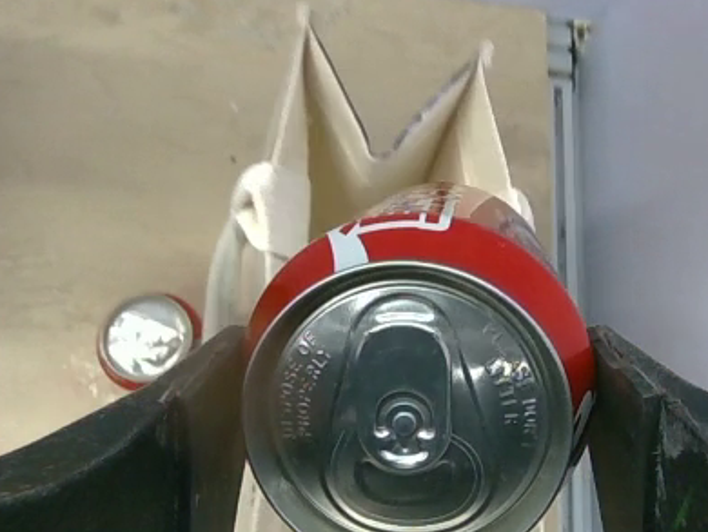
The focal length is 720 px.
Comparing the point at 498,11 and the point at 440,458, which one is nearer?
the point at 440,458

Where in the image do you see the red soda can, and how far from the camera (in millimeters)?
[413, 405], 116 millimeters

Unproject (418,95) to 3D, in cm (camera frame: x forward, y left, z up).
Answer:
(65.0, -6.0, 15.6)

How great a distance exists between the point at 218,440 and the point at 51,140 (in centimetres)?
54.7

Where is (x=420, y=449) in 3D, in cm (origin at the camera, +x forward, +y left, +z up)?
(11.6, -1.1, -3.0)

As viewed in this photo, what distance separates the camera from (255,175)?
0.282 meters

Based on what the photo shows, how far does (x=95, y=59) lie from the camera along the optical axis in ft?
2.043

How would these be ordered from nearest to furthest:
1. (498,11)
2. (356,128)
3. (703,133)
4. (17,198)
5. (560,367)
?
(560,367)
(356,128)
(703,133)
(17,198)
(498,11)

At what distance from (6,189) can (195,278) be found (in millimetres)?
163

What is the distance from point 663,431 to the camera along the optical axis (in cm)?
9.0

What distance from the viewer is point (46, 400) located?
54.6 centimetres

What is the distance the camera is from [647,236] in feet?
1.833

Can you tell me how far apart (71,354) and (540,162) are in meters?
0.426

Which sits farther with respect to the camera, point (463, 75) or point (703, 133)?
point (703, 133)

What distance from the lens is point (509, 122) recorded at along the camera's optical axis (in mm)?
653

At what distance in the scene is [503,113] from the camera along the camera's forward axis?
65.5cm

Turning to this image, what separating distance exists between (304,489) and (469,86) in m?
0.239

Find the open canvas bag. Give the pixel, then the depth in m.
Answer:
[307, 109], 0.305 m

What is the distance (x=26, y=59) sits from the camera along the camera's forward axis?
61.5 centimetres
